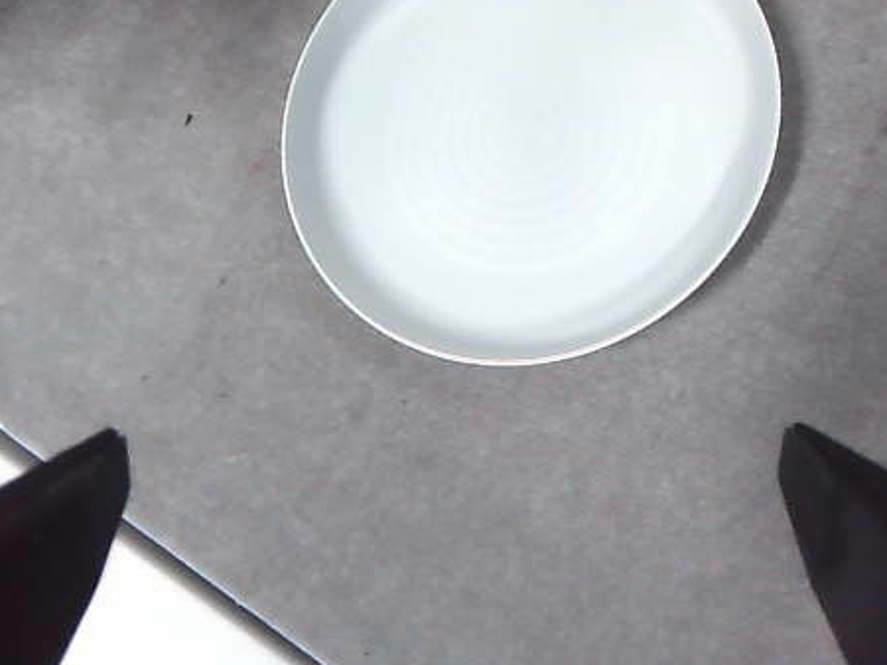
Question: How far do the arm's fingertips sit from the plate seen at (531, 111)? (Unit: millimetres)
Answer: 232 mm.

